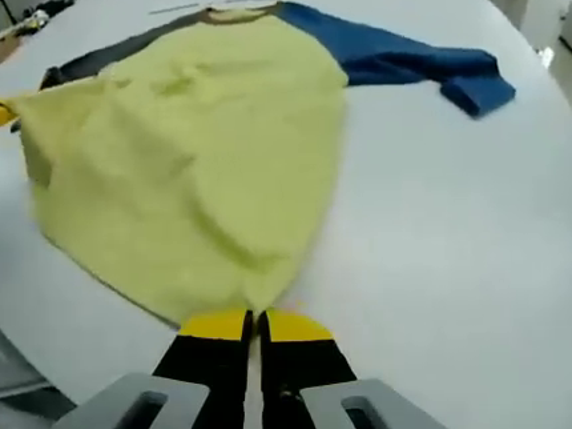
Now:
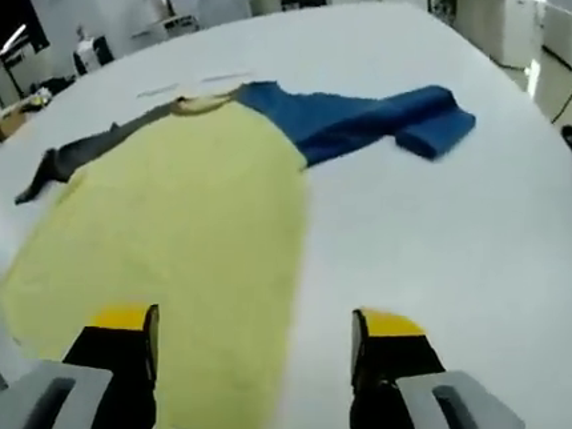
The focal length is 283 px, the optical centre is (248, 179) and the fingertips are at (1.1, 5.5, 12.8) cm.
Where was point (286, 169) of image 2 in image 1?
[330, 82]
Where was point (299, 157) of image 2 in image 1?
[342, 75]
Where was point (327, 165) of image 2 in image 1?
[369, 90]
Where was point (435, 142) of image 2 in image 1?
[478, 101]
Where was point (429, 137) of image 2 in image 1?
[473, 94]
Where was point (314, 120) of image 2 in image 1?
[361, 45]
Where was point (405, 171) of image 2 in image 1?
[446, 119]
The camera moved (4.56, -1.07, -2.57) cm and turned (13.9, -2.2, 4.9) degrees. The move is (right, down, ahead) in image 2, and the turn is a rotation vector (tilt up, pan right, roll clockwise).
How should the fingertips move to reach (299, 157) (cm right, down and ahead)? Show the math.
Match in image 1: (342, 75)
Lens distortion: too large to triangulate
Depth: about 26.5 cm
Right of the camera = (x - centre x) * depth / focal length = (299 - 248) * 26.5 / 283 = 4.8 cm
Down from the camera = (y - centre y) * depth / focal length = (157 - 179) * 26.5 / 283 = -2.1 cm
Offset = (right, down, depth) - fingertips = (4.8, -2.1, 26.5) - (1.1, 5.5, 12.8) = (3.7, -7.6, 13.7) cm
Between the fingers? no
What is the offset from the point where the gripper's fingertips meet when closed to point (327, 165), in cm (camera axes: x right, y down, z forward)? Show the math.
Match in image 1: (369, 90)
Lens distortion: too large to triangulate
Depth: about 25.6 cm
Right of the camera: about 7.3 cm
Down from the camera: about -1.3 cm
Offset = (right, down, depth) - fingertips = (7.3, -1.3, 25.6) - (1.1, 5.5, 12.8) = (6.2, -6.8, 12.8) cm
Between the fingers? no
